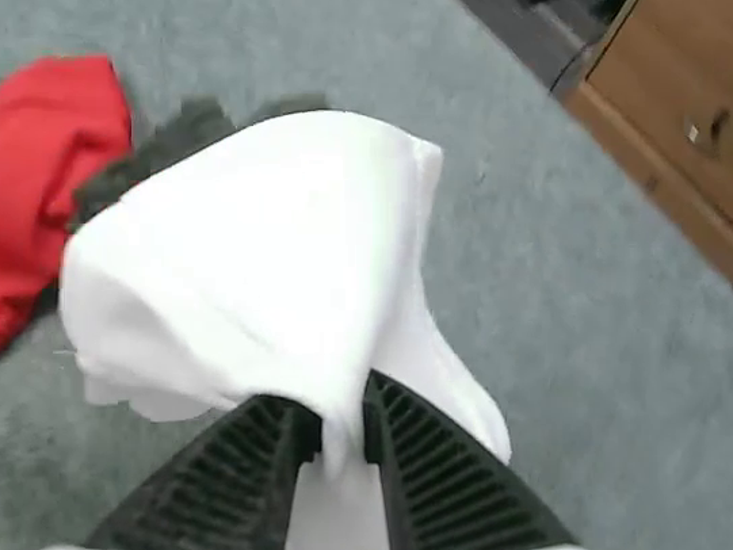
Give me the depth of the spot at pixel x=644, y=379.
A. 36.9 cm
B. 19.1 cm
A.
Please report the distance between the lens and the spot at pixel x=152, y=26.
A. 20.1 cm
B. 44.0 cm
B.
The spot at pixel x=565, y=507 is how far from the spot at pixel x=642, y=407?
A. 3.5 cm
B. 5.3 cm
C. 7.9 cm
C.
Figure out the depth difference between the spot at pixel x=642, y=407 and the closer spot at pixel x=217, y=482
A. 26.8 cm
B. 39.2 cm
A.
what depth is the spot at pixel x=73, y=142 at
A. 33.5 cm
B. 61.7 cm
A.
